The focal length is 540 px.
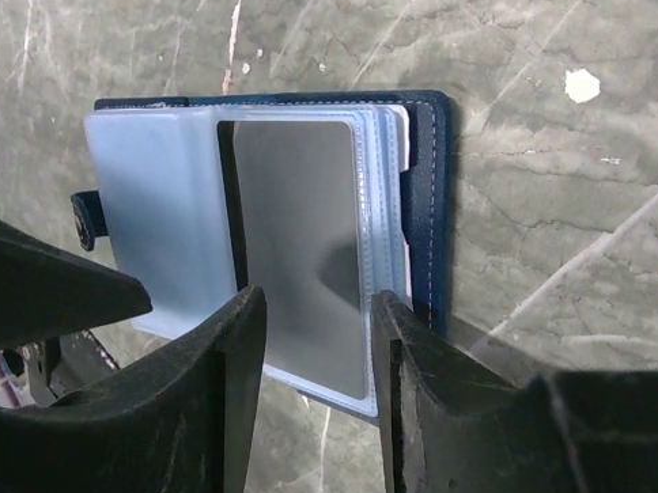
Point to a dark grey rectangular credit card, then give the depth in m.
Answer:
[295, 226], 0.162 m

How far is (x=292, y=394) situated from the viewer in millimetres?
204

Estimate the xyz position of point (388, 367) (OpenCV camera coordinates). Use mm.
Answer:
(11, 23, 104)

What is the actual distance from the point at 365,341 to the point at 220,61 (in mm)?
111

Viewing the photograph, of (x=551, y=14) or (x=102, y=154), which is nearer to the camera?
(x=551, y=14)

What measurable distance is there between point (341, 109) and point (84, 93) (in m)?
0.183

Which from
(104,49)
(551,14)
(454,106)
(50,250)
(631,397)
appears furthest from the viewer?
(104,49)

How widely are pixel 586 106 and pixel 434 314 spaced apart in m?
0.065

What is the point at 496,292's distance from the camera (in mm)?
136

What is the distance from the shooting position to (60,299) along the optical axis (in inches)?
7.73

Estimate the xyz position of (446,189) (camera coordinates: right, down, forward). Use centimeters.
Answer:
(3.0, -1.5, 13.6)

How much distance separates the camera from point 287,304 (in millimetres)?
175

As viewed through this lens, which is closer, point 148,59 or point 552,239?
point 552,239

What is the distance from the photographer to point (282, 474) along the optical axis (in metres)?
0.221

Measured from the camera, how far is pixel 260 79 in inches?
7.02

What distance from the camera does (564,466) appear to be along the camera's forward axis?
3.4cm

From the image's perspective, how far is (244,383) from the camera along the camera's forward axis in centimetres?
12.1

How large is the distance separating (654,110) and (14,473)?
0.117 metres
